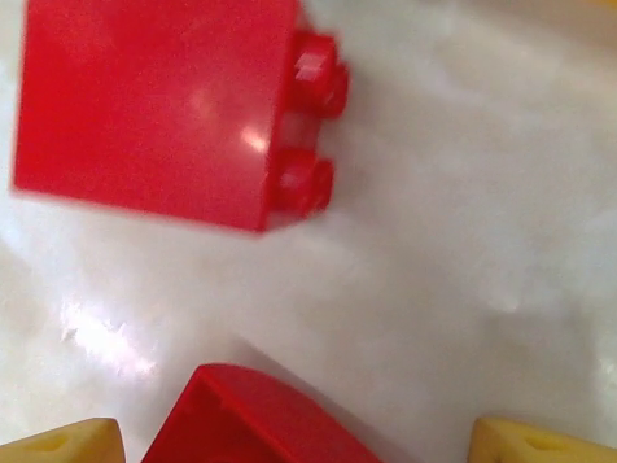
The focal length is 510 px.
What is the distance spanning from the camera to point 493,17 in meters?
0.089

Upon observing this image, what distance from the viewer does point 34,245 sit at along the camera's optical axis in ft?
0.352

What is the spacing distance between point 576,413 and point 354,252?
4.9 cm

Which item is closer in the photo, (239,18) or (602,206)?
(239,18)

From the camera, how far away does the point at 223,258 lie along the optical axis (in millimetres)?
100

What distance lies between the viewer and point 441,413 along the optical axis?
95 millimetres

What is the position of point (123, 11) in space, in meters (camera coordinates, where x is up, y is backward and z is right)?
(0.029, -0.067, -0.024)

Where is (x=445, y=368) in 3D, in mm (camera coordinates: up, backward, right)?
(-26, -94, 25)

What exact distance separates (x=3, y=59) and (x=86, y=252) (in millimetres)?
44

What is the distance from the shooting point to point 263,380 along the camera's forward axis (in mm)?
95

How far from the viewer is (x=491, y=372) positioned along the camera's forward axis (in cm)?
9.3

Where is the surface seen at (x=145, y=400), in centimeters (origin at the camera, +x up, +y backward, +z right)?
(-3.6, -10.6, -3.4)

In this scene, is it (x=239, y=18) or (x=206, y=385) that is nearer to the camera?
(x=239, y=18)

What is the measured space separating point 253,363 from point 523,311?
52 millimetres

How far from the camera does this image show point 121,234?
10.4 centimetres

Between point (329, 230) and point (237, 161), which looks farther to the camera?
point (329, 230)

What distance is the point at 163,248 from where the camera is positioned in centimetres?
10.2

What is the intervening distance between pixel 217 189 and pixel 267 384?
44 millimetres

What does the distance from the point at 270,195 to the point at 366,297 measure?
0.122 feet

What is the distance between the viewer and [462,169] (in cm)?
9.2

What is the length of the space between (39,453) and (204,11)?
0.222 feet
